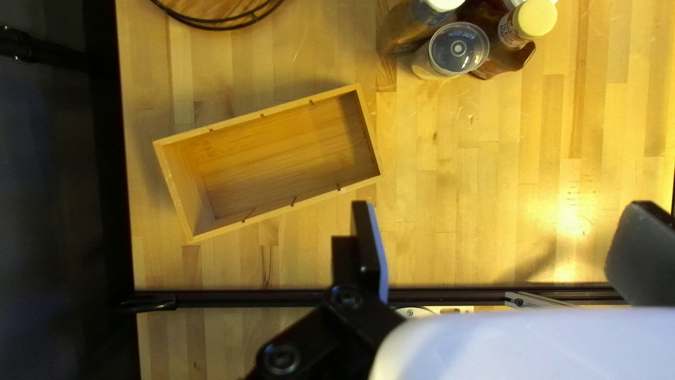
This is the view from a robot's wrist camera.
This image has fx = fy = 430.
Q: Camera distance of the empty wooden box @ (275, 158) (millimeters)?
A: 597 millimeters.
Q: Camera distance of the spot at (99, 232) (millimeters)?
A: 771 millimeters.
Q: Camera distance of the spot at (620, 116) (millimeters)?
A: 609 millimeters.
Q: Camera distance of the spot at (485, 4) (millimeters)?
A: 483 millimeters.
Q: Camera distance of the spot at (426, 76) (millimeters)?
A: 560 millimeters.
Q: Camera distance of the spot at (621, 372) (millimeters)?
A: 71 millimeters.
